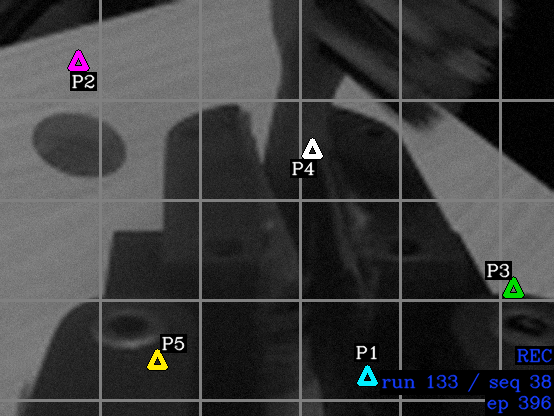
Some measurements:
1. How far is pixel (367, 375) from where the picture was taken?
approx. 3 inches
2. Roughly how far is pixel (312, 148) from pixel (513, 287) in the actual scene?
approx. 17 inches
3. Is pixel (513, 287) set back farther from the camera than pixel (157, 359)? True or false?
true
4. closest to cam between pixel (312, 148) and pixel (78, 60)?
pixel (312, 148)
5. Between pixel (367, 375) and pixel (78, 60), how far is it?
approx. 18 inches
